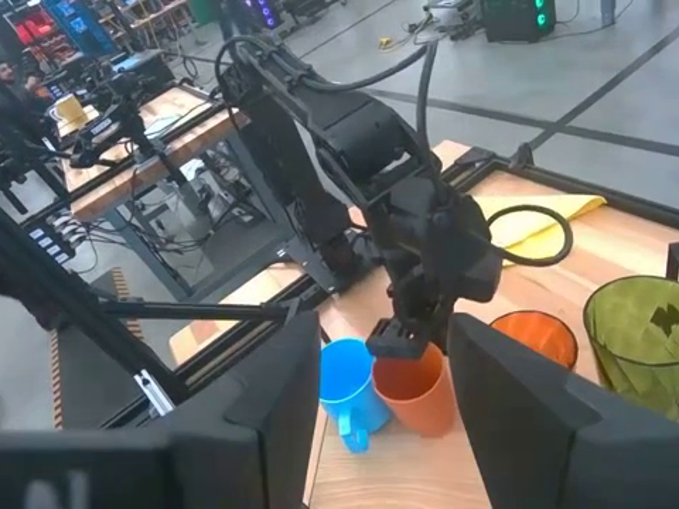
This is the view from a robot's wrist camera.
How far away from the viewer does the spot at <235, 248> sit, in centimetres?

242.0 centimetres

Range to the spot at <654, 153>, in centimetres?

207.9 centimetres

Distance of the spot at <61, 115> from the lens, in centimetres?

201.0 centimetres

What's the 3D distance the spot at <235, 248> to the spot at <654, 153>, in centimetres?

205.7 centimetres

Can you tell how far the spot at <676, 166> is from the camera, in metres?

1.970 metres

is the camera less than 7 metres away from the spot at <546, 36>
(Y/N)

Y

